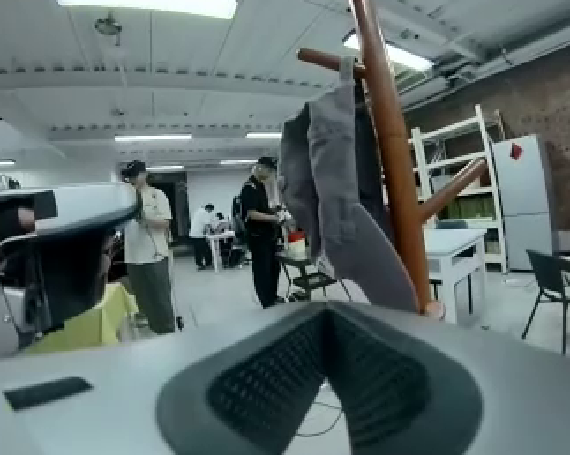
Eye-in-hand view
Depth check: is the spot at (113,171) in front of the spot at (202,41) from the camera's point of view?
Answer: no
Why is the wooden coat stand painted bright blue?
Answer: It isn't blue; it's reddish-brown.
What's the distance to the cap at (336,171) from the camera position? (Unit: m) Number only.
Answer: 0.21
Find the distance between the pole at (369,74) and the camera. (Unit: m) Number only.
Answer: 0.23
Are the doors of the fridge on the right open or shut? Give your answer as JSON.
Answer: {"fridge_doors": "shut"}
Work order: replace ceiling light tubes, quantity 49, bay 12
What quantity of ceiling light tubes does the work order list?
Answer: The work order lists 49 ceiling light tubes.
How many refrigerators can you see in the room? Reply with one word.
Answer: One
